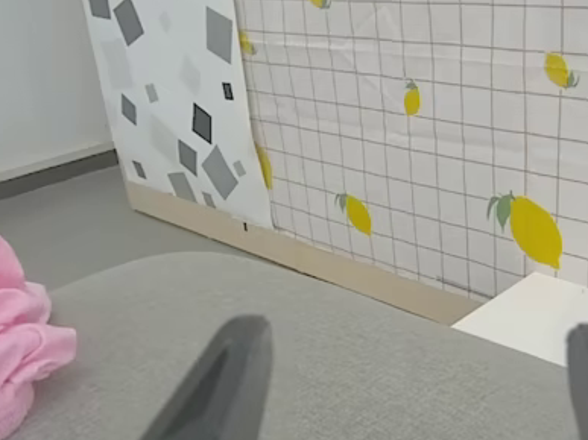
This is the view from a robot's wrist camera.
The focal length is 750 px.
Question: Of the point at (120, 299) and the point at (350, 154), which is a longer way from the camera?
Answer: The point at (350, 154).

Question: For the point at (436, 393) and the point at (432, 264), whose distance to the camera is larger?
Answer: The point at (432, 264).

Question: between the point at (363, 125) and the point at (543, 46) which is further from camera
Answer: The point at (363, 125).

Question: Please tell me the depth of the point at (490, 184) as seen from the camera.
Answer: About 968 millimetres.

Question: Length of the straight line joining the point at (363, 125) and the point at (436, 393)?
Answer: About 766 millimetres.

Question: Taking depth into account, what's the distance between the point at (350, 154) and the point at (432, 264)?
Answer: About 212 millimetres.

